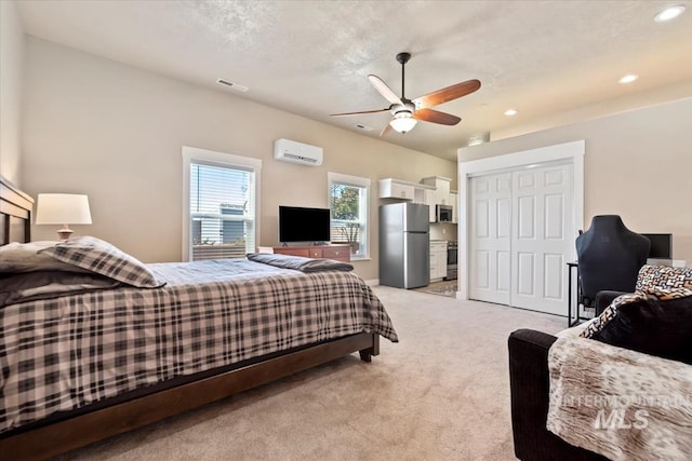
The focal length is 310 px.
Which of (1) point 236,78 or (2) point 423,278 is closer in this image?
(1) point 236,78

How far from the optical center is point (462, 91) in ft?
9.27

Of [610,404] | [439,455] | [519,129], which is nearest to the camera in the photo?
[610,404]

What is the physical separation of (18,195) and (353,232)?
14.6 ft

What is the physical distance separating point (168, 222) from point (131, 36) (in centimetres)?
195

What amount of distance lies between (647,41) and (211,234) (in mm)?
5260

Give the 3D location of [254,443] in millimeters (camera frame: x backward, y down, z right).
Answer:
(-1468, 1024, -439)

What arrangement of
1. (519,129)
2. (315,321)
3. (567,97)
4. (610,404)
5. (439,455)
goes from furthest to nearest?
(519,129) → (567,97) → (315,321) → (439,455) → (610,404)

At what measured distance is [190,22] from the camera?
2719 mm

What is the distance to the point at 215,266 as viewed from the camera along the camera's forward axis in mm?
2633

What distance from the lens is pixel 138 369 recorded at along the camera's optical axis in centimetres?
141

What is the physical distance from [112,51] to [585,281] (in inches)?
209

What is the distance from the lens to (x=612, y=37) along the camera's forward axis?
9.59ft

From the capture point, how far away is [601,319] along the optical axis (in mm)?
1001

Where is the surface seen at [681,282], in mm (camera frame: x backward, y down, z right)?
(-1731, 294, 1904)

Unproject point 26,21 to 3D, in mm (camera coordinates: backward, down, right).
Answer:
(-2727, -1873, -2853)

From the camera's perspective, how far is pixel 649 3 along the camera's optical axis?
8.14 ft

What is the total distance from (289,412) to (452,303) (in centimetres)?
335

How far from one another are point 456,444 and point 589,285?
7.84 ft

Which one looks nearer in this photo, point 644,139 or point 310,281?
point 310,281

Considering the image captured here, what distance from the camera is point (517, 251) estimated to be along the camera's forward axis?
4.30 meters

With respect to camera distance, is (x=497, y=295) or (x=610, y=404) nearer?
(x=610, y=404)

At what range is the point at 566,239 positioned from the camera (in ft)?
12.7
